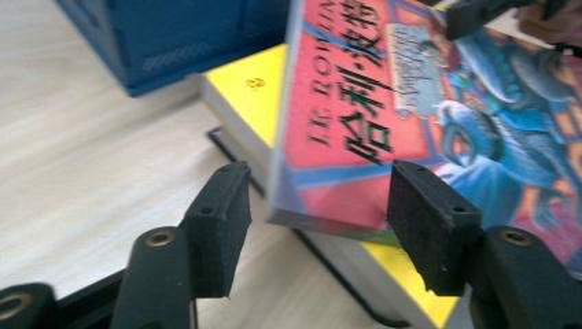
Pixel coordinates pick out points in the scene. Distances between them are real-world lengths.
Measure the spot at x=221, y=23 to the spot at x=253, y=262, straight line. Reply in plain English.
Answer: About 15.3 cm apart.
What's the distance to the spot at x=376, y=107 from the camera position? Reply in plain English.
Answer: The spot at x=376, y=107 sits about 13.8 cm away.
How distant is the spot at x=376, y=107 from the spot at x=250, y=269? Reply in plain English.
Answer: Roughly 10.3 cm.
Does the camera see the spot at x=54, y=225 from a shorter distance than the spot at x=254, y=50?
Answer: yes
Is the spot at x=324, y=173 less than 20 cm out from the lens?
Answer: yes
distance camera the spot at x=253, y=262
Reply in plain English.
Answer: Depth: 15.7 cm.
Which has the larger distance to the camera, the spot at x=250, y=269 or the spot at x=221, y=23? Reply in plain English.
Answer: That would be the spot at x=221, y=23.
